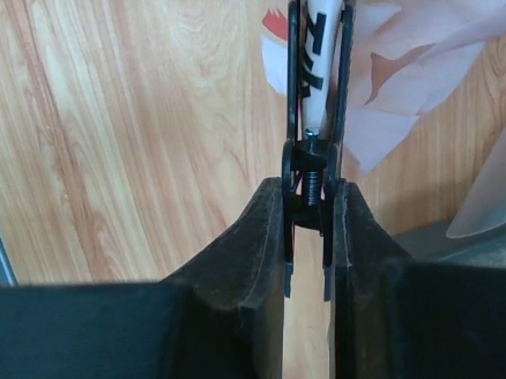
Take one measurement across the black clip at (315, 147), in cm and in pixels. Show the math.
Actual size ≈ 1.5 cm
Opposite edges: (284, 146), (340, 148)
Apparent size = √((340 - 284)² + (148 - 146)²) = 56 px
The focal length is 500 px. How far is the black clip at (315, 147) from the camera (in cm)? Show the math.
Distance from the camera = focal length × actual size / apparent size = 500 × 1.5 / 56 = 13.4 cm
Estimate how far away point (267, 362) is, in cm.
8.5
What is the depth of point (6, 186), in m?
0.348
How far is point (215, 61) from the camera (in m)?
0.318
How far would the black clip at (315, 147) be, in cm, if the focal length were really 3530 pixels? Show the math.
Distance from the camera = focal length × actual size / apparent size = 3530 × 1.5 / 56 = 94.6 cm
